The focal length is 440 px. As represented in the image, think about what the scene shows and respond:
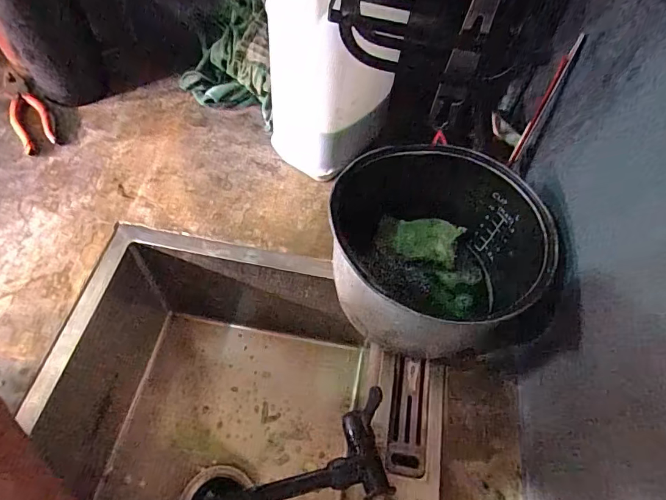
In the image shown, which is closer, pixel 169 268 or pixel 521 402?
pixel 521 402

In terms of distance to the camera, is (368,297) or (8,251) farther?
(8,251)

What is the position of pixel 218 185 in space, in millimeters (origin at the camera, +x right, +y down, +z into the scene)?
(-168, -95, 637)

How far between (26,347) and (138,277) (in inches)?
6.00

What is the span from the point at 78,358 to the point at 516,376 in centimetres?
51.6

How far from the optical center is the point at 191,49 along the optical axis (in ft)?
2.505

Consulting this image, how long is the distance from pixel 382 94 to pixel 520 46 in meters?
0.213

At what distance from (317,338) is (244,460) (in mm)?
211

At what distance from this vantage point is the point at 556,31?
0.603 metres

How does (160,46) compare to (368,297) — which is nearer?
(368,297)

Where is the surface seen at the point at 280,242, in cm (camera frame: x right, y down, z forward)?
(-7.1, -1.0, 59.6)

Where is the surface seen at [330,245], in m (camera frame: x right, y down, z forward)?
(-0.004, -0.006, 0.603)

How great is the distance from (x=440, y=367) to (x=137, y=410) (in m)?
0.454

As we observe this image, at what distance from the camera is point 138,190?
62.0cm

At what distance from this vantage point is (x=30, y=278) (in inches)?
21.14

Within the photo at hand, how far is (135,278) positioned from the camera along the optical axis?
599 millimetres

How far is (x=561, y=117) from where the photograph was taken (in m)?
0.570

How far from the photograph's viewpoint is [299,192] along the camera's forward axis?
64.3 centimetres

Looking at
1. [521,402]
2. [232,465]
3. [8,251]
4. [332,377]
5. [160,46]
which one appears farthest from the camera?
[160,46]

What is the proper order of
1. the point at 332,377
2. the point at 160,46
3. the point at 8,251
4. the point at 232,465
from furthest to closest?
the point at 160,46
the point at 332,377
the point at 232,465
the point at 8,251

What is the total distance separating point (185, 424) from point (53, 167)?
1.391 feet

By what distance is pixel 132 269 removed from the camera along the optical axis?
586mm

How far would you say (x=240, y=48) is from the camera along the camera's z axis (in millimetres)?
651
